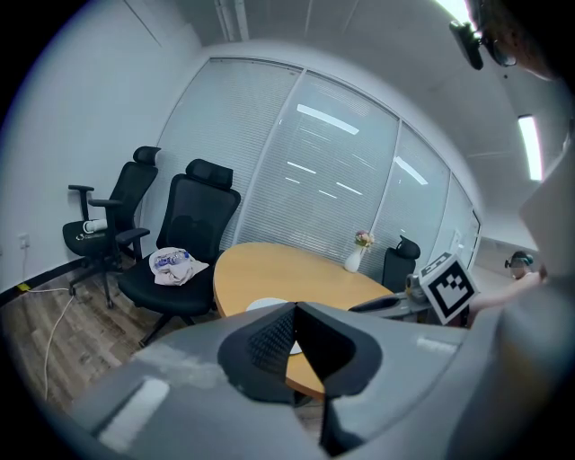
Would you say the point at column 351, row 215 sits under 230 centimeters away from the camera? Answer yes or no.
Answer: yes
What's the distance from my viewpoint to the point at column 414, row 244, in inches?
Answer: ~38.0 inches
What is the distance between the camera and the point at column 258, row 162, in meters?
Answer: ~0.934 meters
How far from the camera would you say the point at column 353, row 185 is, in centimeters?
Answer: ~101.2 centimeters
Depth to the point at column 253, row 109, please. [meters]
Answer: ~0.854 meters
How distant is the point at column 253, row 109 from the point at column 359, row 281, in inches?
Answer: ~58.2 inches
